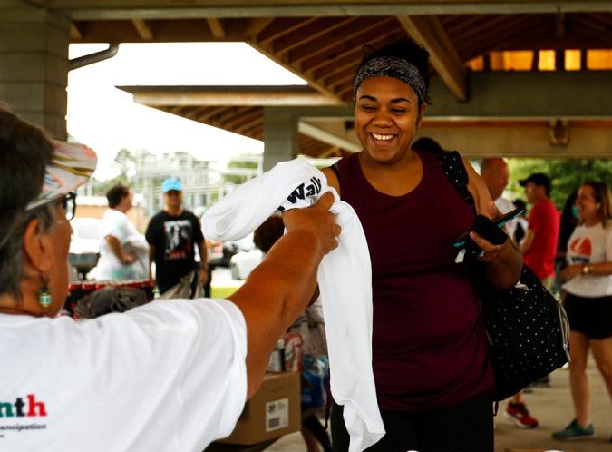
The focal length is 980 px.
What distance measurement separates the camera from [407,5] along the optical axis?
6.97 meters

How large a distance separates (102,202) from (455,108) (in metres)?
24.5

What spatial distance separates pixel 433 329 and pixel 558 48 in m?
12.3

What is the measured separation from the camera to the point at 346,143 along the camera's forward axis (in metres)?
18.0

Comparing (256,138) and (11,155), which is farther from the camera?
(256,138)

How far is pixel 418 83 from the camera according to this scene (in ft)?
9.12

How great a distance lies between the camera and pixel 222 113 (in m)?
15.9

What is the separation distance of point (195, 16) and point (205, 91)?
18.6ft

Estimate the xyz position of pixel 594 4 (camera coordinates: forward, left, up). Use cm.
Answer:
(696, -200, 154)

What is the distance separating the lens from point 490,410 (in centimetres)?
272

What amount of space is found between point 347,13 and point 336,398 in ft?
16.9

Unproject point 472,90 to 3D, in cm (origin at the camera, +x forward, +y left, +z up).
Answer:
(1323, -221, 180)

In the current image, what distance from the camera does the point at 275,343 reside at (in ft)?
4.58

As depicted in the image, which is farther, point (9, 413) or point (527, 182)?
point (527, 182)

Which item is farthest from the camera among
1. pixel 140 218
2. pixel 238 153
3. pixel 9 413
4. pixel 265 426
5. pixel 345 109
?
pixel 238 153

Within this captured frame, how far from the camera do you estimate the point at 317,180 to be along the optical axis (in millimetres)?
2226

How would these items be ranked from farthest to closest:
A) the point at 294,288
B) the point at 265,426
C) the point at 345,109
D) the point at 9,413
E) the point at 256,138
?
the point at 256,138
the point at 345,109
the point at 265,426
the point at 294,288
the point at 9,413

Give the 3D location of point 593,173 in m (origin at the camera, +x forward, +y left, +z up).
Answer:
(32.64, -9.37, 1.69)

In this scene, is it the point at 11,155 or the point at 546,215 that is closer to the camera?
the point at 11,155

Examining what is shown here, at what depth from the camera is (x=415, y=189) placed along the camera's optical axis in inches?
107

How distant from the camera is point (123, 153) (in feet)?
192

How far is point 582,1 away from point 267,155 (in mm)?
7455

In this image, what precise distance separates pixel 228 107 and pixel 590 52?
5580 mm
